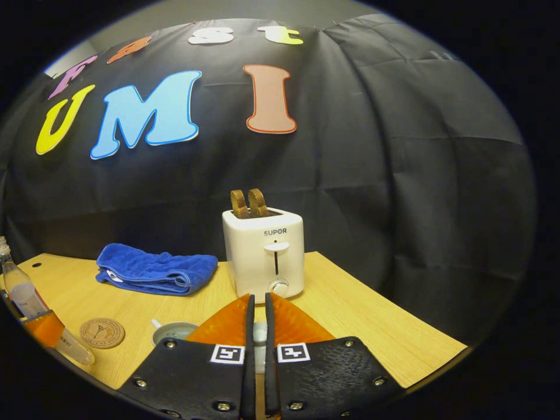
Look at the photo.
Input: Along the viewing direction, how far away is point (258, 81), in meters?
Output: 0.466 meters
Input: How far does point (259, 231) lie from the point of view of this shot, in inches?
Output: 10.3 inches
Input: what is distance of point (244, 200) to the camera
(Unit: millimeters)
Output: 340 millimeters
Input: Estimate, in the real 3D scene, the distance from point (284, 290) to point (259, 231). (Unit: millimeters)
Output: 117 millimeters
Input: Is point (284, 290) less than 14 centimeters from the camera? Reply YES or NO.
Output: NO
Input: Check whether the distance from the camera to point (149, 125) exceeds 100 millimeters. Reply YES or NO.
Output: YES
